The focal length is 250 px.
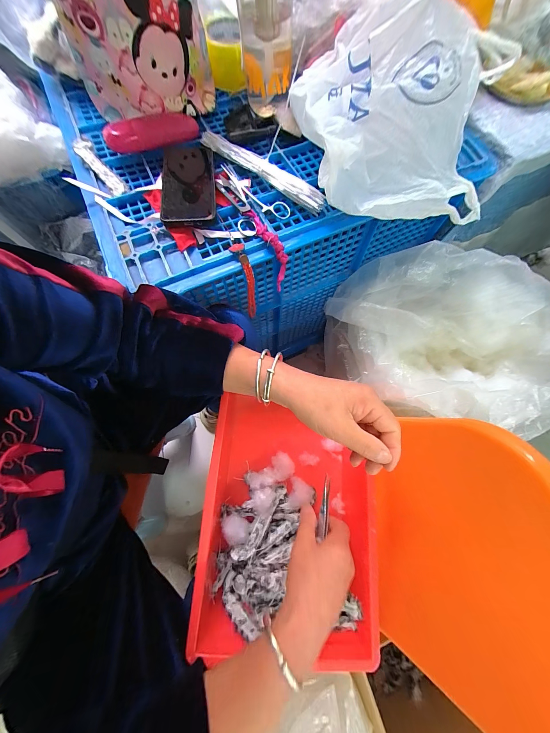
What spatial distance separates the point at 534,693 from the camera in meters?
0.21

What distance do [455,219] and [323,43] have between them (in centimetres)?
36.3

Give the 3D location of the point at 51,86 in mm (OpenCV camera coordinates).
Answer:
(-393, -492, 436)

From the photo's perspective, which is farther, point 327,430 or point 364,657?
point 364,657

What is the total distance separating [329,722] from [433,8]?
885 mm

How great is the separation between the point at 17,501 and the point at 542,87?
93.7 centimetres

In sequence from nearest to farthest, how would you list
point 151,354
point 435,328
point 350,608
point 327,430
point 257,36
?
point 327,430 < point 151,354 < point 350,608 < point 257,36 < point 435,328

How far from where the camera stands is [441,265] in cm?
43.5

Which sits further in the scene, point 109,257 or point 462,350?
point 462,350

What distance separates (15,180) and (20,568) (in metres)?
0.82

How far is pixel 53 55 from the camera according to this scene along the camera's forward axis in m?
0.40

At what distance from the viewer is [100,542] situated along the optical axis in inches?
13.78

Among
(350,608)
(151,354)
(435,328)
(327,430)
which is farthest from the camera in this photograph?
(435,328)

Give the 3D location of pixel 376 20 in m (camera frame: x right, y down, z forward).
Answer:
(0.124, -0.422, 0.302)

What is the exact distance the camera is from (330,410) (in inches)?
9.38

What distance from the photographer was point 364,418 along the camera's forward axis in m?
0.25

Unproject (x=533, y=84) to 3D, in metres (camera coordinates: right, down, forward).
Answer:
(0.440, -0.479, 0.421)

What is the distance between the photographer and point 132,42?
0.35 meters

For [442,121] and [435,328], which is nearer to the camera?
[442,121]

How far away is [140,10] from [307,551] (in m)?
0.72

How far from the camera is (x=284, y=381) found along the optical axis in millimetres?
261

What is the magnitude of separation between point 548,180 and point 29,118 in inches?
43.25

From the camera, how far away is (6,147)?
51.9cm
